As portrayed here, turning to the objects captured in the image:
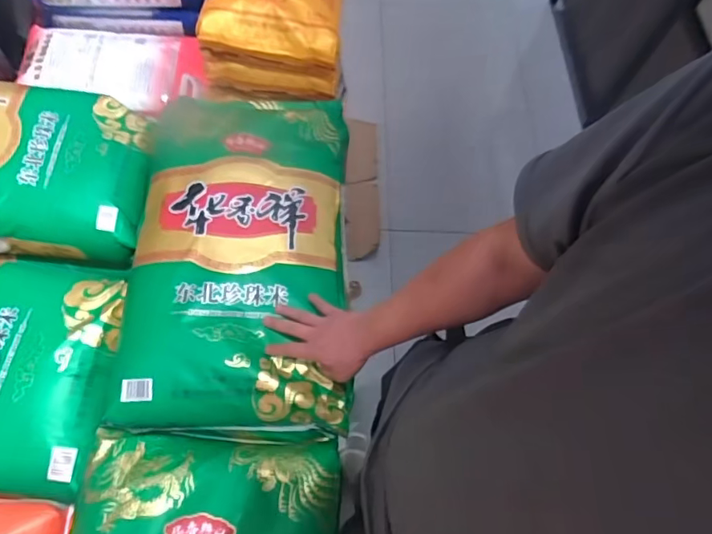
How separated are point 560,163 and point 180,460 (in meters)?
0.633

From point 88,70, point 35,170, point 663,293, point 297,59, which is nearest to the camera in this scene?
point 663,293

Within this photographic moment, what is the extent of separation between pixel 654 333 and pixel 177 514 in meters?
0.649

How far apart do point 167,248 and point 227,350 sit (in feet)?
0.666

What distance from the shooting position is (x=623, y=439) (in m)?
0.246

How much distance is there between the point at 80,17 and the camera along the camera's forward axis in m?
1.257

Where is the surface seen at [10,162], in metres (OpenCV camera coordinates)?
(-0.651, -0.197, 0.904)

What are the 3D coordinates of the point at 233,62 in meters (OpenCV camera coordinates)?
(-0.254, -0.421, 1.015)

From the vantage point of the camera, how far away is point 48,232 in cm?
89.6

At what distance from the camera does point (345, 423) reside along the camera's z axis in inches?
30.74

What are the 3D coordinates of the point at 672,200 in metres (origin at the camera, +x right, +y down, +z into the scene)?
(0.162, -0.034, 0.264)

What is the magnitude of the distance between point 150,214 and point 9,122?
1.249 feet

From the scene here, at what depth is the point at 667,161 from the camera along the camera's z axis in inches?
10.67

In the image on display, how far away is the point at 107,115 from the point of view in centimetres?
100.2

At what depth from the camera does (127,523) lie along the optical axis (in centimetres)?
65.5

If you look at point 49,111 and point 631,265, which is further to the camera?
point 49,111

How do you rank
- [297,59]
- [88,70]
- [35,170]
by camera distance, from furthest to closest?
[88,70], [297,59], [35,170]

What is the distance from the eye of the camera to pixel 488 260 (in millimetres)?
509

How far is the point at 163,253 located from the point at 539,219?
2.010ft

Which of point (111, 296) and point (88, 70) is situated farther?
point (88, 70)

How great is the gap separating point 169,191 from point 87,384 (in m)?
0.347

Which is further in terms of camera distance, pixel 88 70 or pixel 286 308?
pixel 88 70

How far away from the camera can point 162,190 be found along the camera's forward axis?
864 millimetres
